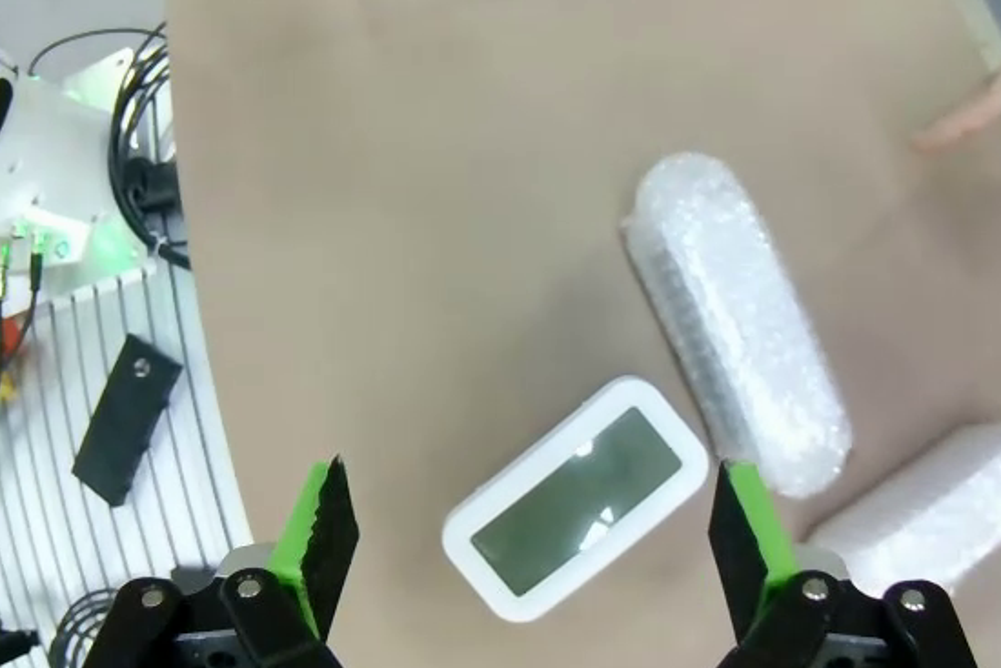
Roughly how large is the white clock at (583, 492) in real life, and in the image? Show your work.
Actual span ≈ 13.4 cm
Edge pixels: (471, 585), (677, 417)
Apparent span = √((677 - 471)² + (585 - 417)²) = 266 px
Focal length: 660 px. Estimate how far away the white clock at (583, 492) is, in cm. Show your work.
Depth = focal length × actual span / apparent span = 660 × 13.4 / 266 = 33.2 cm
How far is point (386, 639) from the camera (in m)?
0.352
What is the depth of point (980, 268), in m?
0.365
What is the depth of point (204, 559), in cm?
50.6
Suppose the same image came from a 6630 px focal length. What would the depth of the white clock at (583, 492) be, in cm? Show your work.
Depth = focal length × actual span / apparent span = 6630 × 13.4 / 266 = 334.0 cm
